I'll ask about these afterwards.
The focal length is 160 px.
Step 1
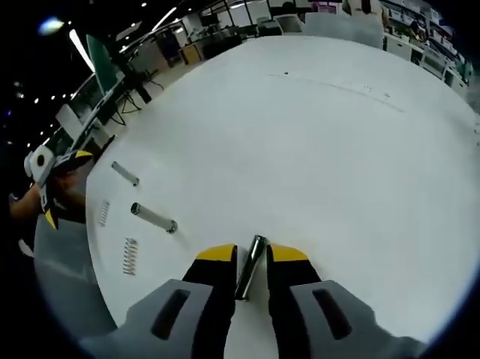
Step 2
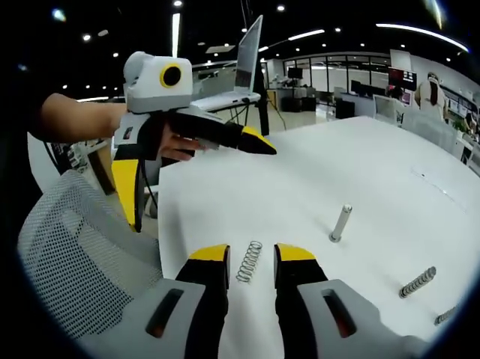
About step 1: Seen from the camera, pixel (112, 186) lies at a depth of 26.0 centimeters.
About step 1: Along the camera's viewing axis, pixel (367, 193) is 12.0 centimeters out.
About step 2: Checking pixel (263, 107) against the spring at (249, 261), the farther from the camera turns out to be pixel (263, 107).
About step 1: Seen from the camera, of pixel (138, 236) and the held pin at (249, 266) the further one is pixel (138, 236).
